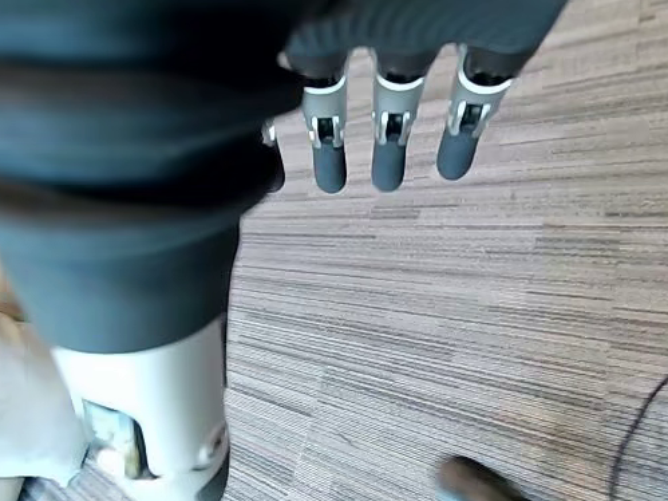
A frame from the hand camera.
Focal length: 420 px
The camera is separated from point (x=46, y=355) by one hundred centimetres.
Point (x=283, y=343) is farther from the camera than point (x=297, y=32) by eighty-two centimetres.
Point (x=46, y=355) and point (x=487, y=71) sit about one hundred twenty centimetres from each other.
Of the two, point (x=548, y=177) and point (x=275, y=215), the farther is point (x=275, y=215).
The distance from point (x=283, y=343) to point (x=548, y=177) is fifty-eight centimetres.
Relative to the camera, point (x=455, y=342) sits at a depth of seventy-one centimetres.
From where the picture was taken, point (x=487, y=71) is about twelve centimetres away.
